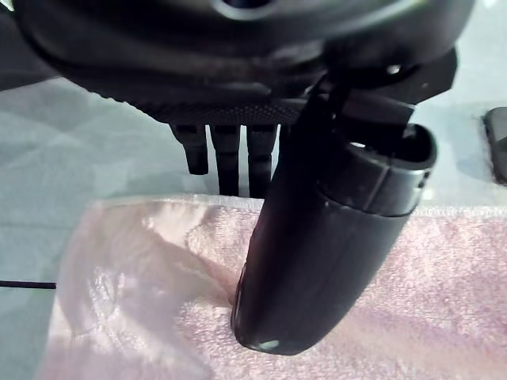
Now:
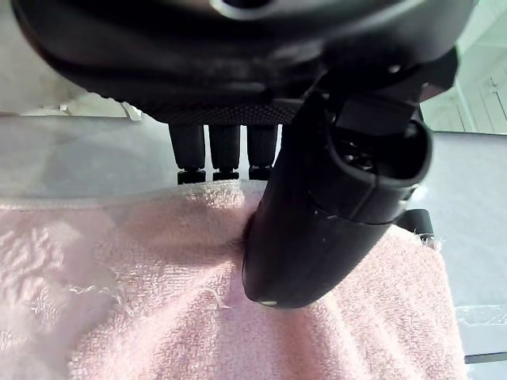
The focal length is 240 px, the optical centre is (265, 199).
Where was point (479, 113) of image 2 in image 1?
out of view
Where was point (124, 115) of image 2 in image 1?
hidden
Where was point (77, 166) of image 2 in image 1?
hidden
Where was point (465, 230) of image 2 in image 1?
out of view
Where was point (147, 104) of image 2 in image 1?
on the gripper
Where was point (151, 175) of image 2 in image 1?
hidden
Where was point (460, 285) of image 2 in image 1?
out of view
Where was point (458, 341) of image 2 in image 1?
out of view
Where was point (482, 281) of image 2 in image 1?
out of view
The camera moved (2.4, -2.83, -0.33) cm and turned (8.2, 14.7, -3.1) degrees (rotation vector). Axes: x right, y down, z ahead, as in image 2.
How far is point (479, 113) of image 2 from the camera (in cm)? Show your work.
Same point in image 1: out of view, so can't triangulate
Depth ≈ 24.2 cm
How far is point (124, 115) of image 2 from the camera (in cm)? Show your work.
Same point in image 1: hidden, so can't triangulate
Depth ≈ 22.5 cm
